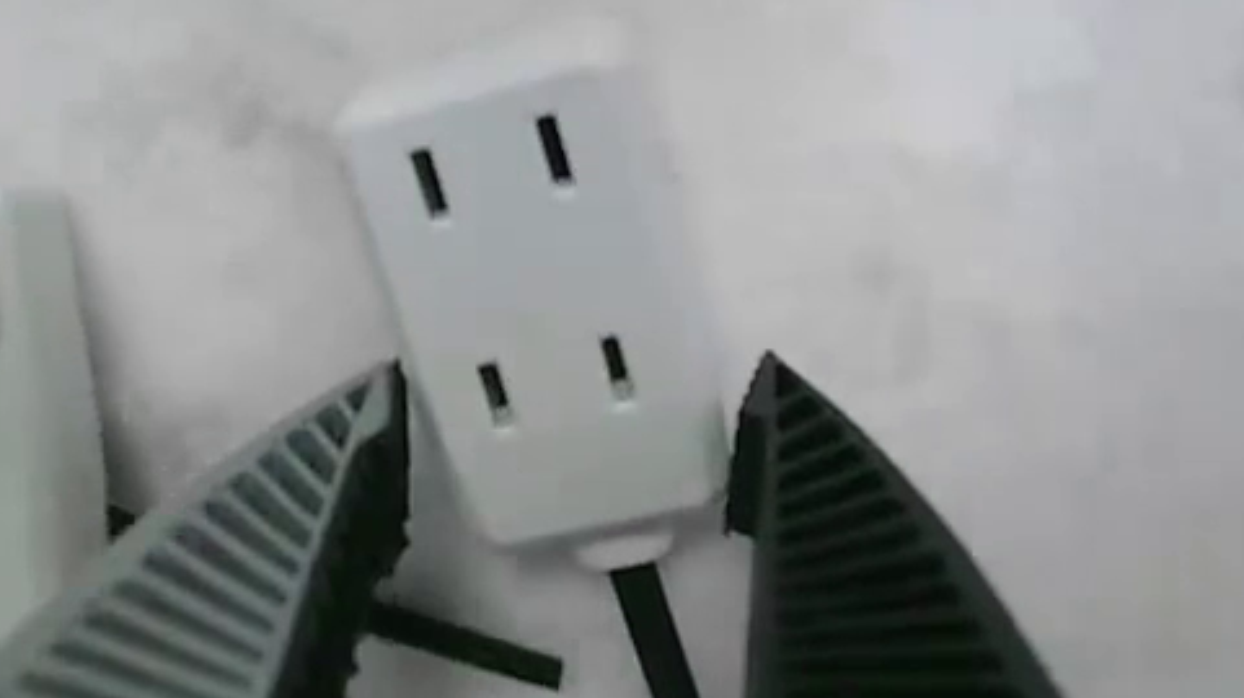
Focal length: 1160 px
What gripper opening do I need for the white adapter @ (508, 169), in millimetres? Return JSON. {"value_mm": 31}
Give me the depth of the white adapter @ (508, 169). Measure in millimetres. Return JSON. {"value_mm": 115}
